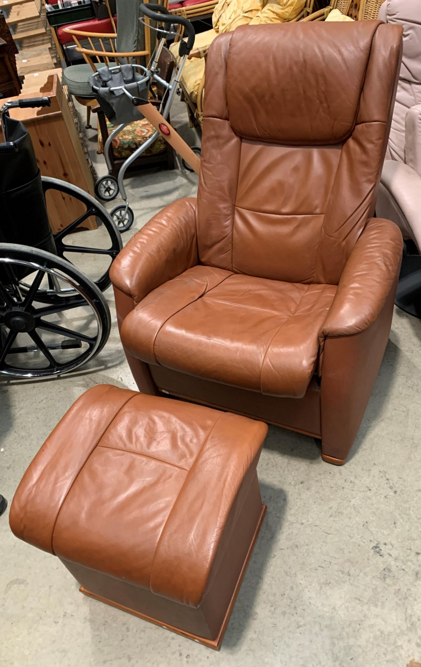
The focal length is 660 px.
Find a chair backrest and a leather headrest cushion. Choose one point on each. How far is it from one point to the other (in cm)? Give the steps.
Chair backrest: pixel (293, 145), depth ~ 200.2 cm
Leather headrest cushion: pixel (296, 81), depth ~ 187.0 cm
Offset across the image ~ 14.4 cm
Depth offset = 200.2 - 187.0 = 13.2 cm
Distance = sqrt(offset across the image**2 + depth offset**2) = sqrt(14.4**2 + 13.2**2) = 19.5 cm
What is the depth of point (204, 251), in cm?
220.4
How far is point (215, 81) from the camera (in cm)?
198.9
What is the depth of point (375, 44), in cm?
177.1
